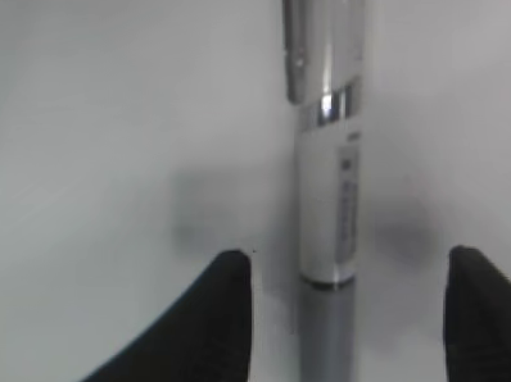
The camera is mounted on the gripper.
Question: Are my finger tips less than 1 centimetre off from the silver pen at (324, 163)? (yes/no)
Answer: No.

